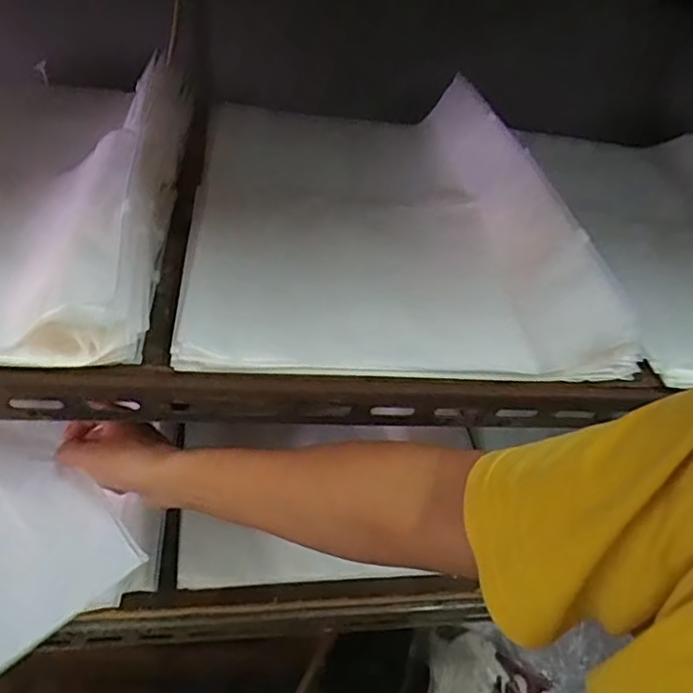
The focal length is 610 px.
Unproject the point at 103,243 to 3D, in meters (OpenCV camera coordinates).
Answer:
(-0.174, -0.074, 0.437)

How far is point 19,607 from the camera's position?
1.570 ft

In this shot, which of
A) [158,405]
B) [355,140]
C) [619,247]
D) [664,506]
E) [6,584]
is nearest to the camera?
[664,506]

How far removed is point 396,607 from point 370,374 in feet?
1.098

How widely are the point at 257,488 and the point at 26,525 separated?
207 millimetres

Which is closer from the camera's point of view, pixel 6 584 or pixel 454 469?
pixel 454 469

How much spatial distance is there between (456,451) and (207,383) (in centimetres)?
17.8

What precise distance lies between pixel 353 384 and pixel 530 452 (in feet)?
0.486

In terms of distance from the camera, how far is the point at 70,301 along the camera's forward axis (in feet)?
1.287

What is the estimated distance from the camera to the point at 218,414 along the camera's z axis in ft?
1.441

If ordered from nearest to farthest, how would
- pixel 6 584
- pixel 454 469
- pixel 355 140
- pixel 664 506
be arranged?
pixel 664 506 < pixel 454 469 < pixel 6 584 < pixel 355 140

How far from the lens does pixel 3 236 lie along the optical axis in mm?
515

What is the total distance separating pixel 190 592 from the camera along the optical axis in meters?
0.616

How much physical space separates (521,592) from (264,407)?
0.216 metres

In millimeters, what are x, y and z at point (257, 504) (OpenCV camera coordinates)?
(-66, 116, 447)

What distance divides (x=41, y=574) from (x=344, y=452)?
27.2 centimetres

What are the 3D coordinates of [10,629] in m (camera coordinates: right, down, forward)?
(-0.261, 0.220, 0.473)

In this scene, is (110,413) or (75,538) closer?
(110,413)

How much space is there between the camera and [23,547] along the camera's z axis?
1.612 ft

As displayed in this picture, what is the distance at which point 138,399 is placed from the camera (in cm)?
42.3

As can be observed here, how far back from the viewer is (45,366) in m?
0.405

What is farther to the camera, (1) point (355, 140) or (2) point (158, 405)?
(1) point (355, 140)

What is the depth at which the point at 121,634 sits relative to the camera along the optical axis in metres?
0.608
